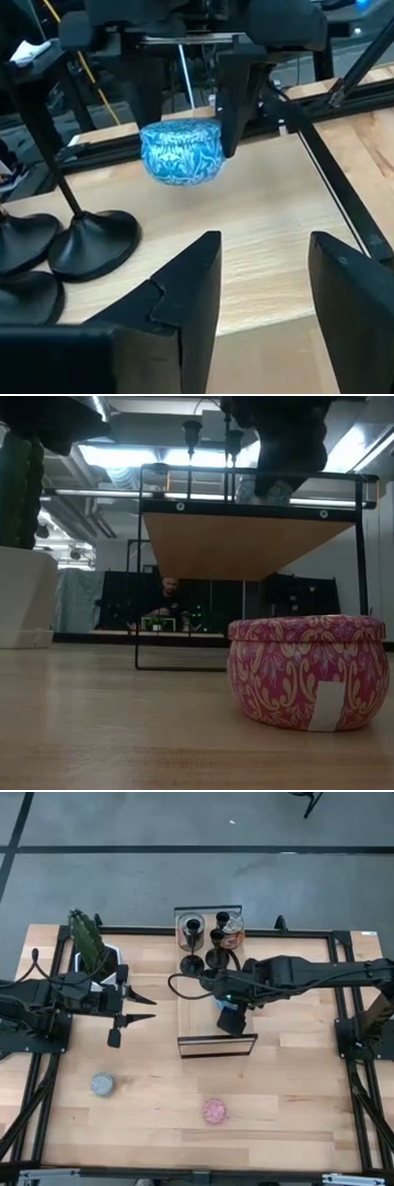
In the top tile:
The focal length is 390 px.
forward gripper travel left to the tin at <182, 151> (cm)	17.4
side offset from the fingertips to the tin at <182, 151> (cm; count right as positive)	-4.3
